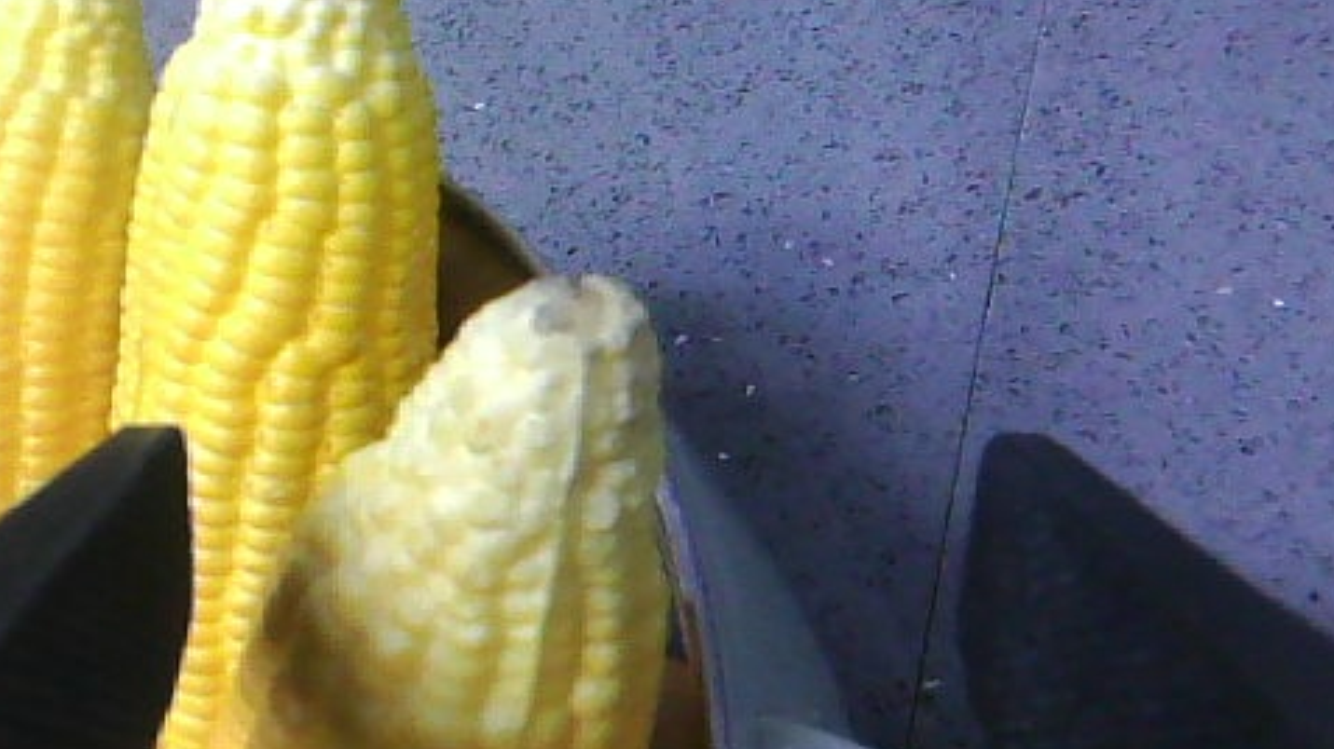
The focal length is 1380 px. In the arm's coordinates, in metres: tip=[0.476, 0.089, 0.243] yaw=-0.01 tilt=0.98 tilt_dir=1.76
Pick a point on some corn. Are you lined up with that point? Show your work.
Corn: pixel (432, 739)
Spot straight below the gripper: (591, 532)
Offset right in the picture ≈ -0.019 m
Offset up in the picture ≈ -0.013 m
Picture right, in the arm's axes = (cos(yaw), sin(yaw)) = (cos(-0.01), sin(-0.01)) = (1.000, -0.010)
Picture up, in the arm's axes = (-sin(yaw), cos(yaw)) = (0.010, 1.000)
Move = offset right × picture right + offset up × picture up = -0.019 × (1.000, -0.010) + (-0.013) × (0.010, 1.000) = (-0.019, -0.013) m
New position = tip + move = (0.476, 0.089) + (-0.019, -0.013) = (0.457, 0.076) m
Distance to move = √((-0.019)² + (-0.013)²) = 0.023 m
Lined up (within 0.02 m)? 0.023 ≥ 0.02, so no
